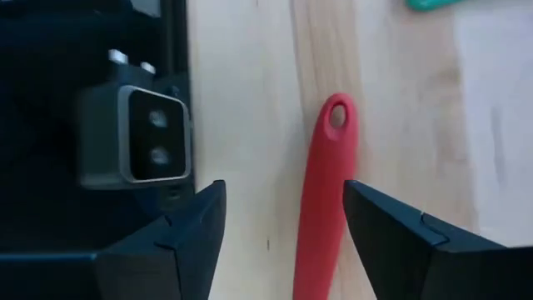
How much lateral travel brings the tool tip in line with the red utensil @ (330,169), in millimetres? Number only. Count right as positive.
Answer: +21
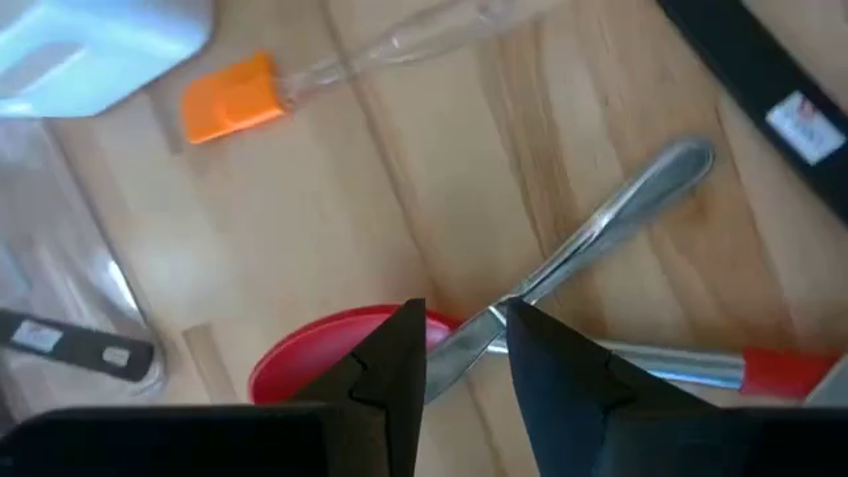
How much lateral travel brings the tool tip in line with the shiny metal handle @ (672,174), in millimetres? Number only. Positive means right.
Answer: +90
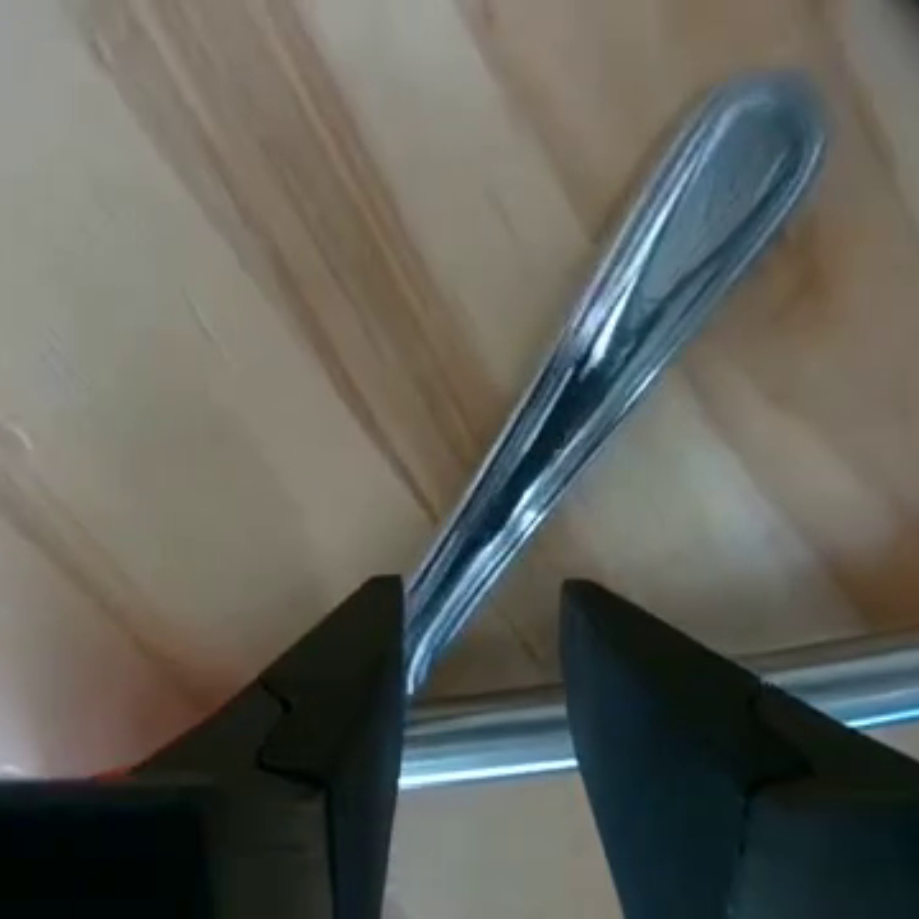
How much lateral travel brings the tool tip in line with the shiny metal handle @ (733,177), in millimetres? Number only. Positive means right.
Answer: +35
